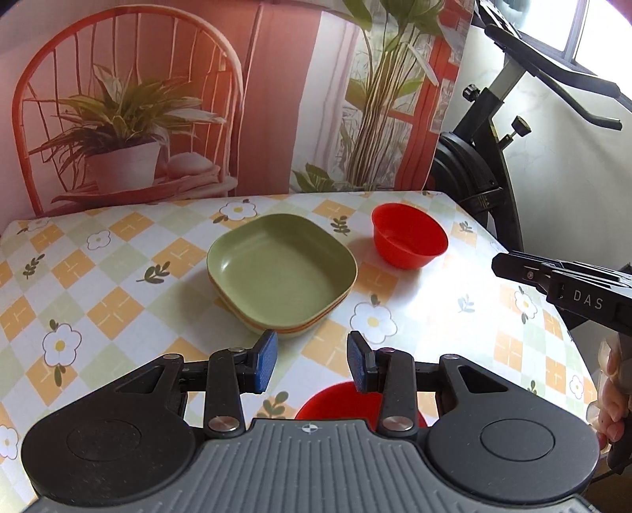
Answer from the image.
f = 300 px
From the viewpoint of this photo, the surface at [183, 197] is 0.538m away.
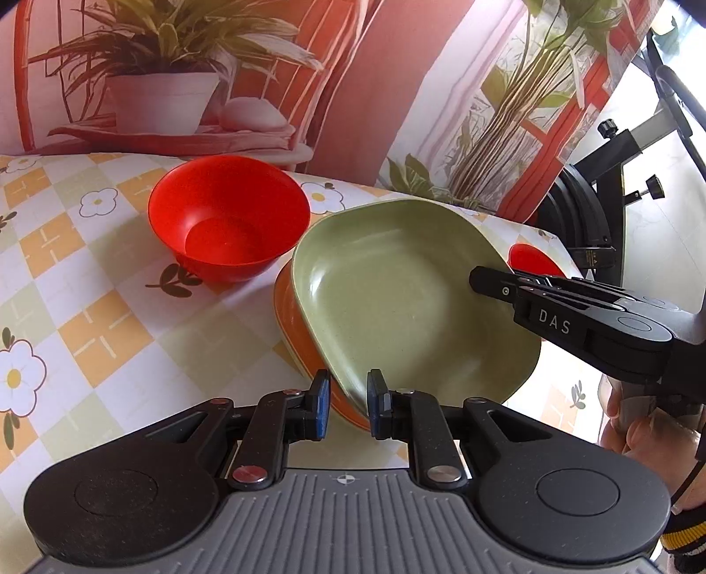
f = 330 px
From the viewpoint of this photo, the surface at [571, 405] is 0.295m away.
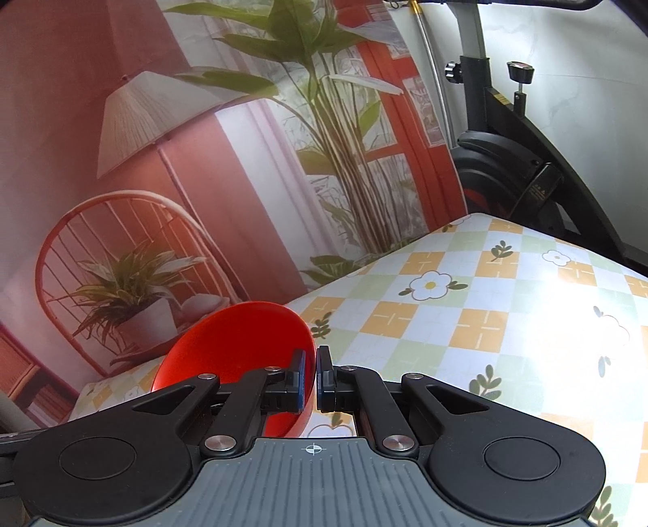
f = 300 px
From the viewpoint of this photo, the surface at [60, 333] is 0.500m away.
